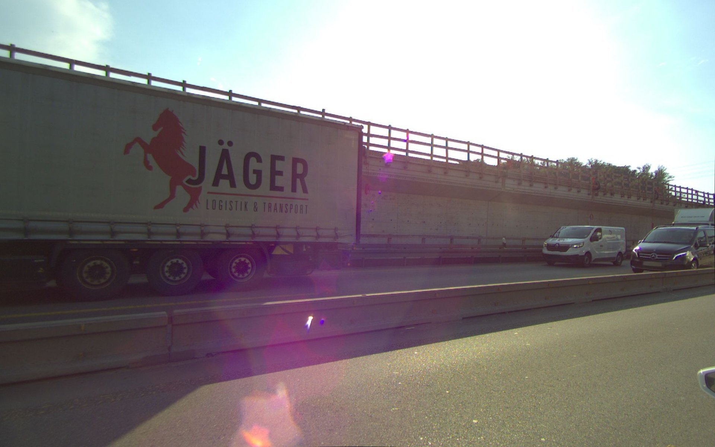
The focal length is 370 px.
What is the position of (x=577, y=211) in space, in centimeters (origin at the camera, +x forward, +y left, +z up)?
(2819, -1669, 106)

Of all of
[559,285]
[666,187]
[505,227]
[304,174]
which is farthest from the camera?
[666,187]

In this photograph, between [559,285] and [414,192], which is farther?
[414,192]

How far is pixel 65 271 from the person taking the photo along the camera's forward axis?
268 inches

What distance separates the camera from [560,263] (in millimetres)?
16911

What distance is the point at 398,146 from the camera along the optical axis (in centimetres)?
1806

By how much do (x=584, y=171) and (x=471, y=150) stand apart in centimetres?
1169

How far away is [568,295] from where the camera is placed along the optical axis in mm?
7832

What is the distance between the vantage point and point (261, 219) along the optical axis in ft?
27.4

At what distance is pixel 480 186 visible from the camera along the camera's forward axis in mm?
21278

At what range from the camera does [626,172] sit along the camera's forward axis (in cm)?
3013

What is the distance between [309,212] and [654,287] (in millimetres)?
9344

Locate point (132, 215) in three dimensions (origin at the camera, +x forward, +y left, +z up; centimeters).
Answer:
(701, 435, 21)

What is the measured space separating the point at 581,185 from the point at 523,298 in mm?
23651

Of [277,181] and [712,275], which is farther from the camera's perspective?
[712,275]

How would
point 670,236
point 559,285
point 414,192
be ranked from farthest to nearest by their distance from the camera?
point 414,192 > point 670,236 > point 559,285

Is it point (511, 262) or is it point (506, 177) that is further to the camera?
point (506, 177)

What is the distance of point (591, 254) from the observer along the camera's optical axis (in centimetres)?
1731

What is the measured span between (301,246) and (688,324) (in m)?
7.42

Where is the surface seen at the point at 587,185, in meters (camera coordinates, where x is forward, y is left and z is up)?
(26.71, -16.57, 2.85)

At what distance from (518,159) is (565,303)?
1710cm

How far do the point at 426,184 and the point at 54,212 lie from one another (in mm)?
15931

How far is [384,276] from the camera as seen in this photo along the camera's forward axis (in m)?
10.7
